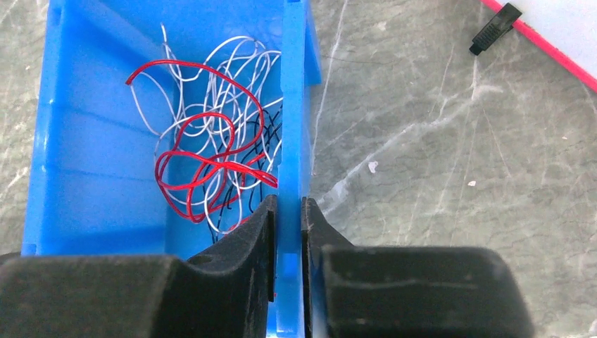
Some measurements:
(1) Compare point (89, 194) with point (324, 49): which one is closer to the camera?
Solution: point (89, 194)
(2) Compare point (279, 312) with point (503, 107): which one is closer to the camera?
Solution: point (279, 312)
(3) Compare point (118, 217) with point (208, 289): which one is closer to the camera?
Solution: point (208, 289)
